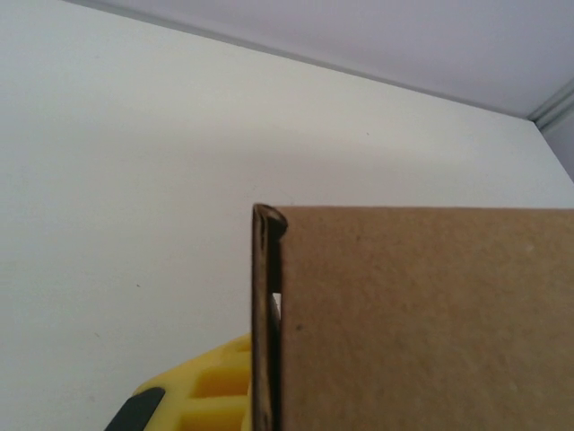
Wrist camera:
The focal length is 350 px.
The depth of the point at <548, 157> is 59.7cm.
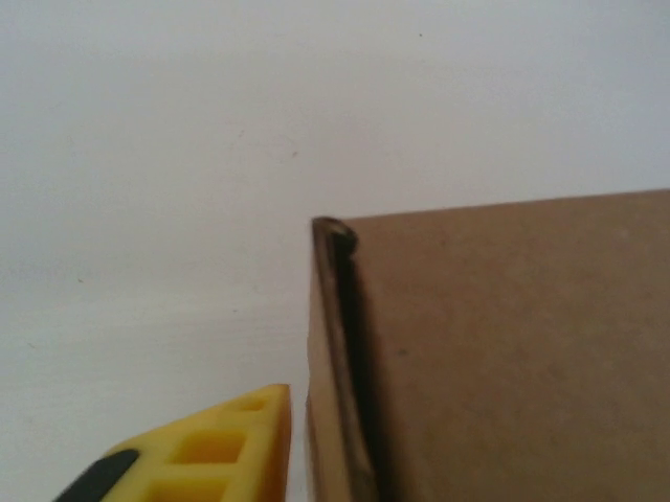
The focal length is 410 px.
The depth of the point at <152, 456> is 6.2cm.
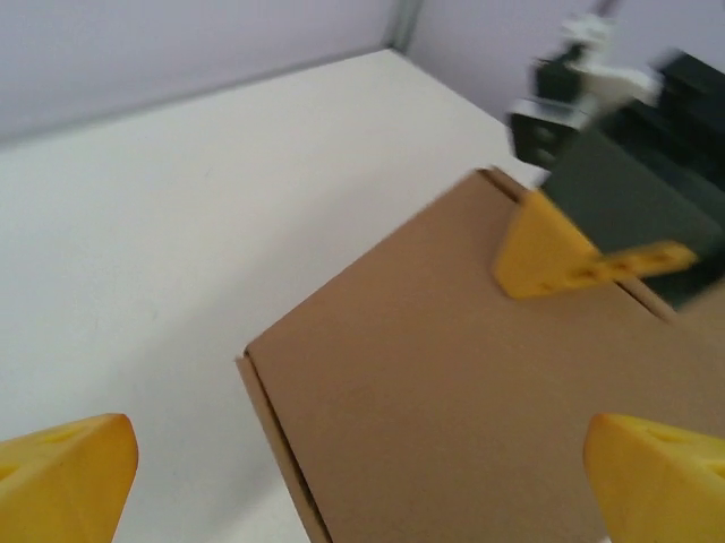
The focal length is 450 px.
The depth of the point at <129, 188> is 40.0cm.
